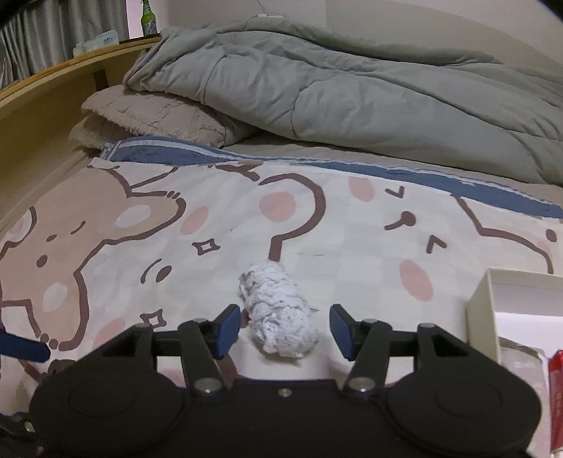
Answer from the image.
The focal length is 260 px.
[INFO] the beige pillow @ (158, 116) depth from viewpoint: 45 cm.
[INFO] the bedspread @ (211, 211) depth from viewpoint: 32 cm.
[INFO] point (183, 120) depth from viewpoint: 46 cm.
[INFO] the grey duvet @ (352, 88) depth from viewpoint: 45 cm.
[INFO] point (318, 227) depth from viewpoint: 28 cm.
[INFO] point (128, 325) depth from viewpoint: 21 cm.
